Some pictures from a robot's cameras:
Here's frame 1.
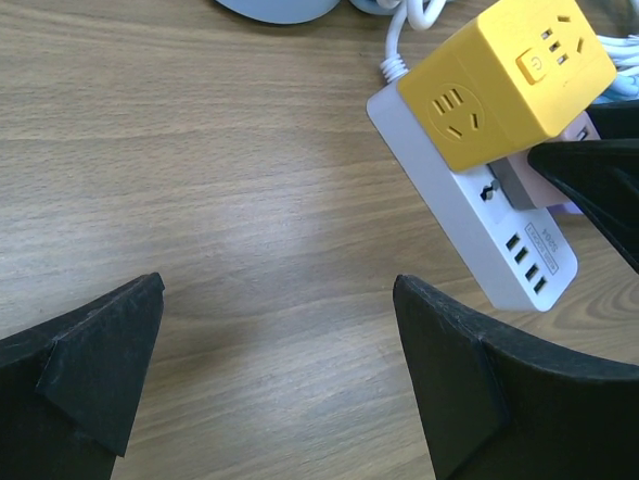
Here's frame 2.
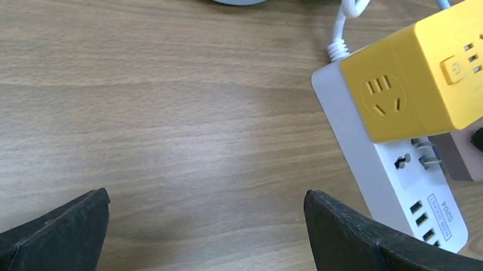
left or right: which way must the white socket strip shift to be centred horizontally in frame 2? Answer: Left
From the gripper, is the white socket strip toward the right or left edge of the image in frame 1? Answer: Right
